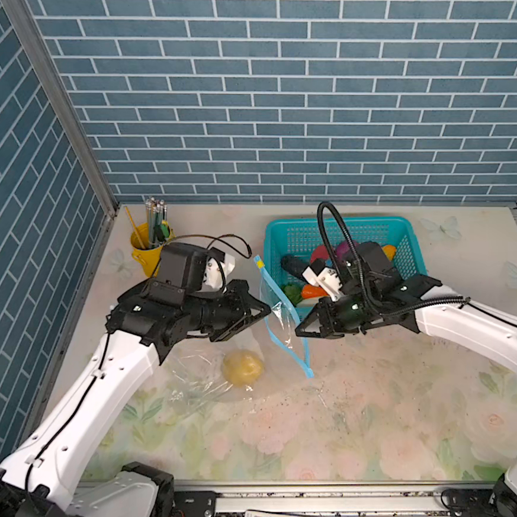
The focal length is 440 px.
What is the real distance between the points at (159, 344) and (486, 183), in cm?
102.7
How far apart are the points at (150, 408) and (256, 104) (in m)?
0.703
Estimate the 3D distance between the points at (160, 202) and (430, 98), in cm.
66.9
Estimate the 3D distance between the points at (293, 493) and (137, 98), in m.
0.898
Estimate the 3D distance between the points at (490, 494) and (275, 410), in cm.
41.5
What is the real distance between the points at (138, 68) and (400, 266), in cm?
74.8
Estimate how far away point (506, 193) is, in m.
1.248
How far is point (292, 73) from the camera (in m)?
0.960
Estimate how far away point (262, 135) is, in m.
1.095
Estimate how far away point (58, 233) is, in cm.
101.4
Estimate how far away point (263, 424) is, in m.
0.853
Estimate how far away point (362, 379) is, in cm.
91.4
